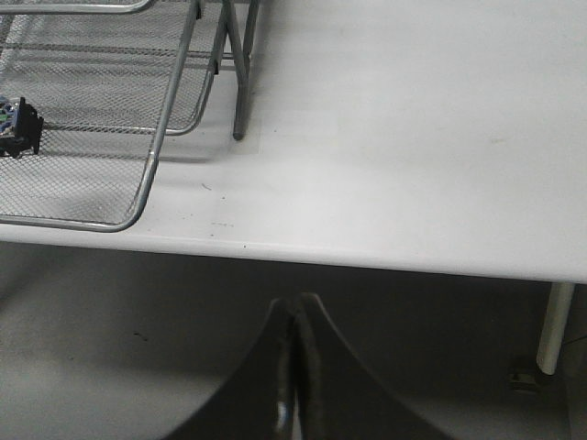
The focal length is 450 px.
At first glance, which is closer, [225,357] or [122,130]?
[122,130]

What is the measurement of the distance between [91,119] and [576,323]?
0.878 meters

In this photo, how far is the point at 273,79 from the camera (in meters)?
0.474

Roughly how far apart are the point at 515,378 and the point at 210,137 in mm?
896

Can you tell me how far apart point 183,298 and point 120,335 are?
0.176 meters

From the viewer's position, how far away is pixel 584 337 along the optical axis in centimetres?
82.1

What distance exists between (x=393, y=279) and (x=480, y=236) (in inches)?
28.70

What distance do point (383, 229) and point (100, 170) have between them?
27.7 centimetres

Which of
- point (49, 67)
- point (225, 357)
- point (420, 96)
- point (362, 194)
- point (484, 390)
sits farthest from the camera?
point (225, 357)

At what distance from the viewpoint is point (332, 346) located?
0.086 metres

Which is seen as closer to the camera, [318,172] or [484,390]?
[318,172]

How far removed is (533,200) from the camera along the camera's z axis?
396 millimetres

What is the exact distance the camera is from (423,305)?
106.7 centimetres

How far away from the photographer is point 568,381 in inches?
35.88

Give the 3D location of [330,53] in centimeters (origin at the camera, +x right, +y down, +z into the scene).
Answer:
(4.3, -16.6, 48.3)

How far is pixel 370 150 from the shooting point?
1.408 feet

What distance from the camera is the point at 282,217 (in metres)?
0.407

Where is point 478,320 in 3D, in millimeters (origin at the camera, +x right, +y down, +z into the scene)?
(430, 254, 1042)

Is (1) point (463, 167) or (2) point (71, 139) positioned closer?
(1) point (463, 167)

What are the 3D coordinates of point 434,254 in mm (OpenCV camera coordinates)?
(121, 38, 382)

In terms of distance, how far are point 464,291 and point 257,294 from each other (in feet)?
1.628

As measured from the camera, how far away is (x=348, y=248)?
1.280ft

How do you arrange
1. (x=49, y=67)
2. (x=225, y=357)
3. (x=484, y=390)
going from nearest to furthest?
(x=49, y=67) < (x=484, y=390) < (x=225, y=357)
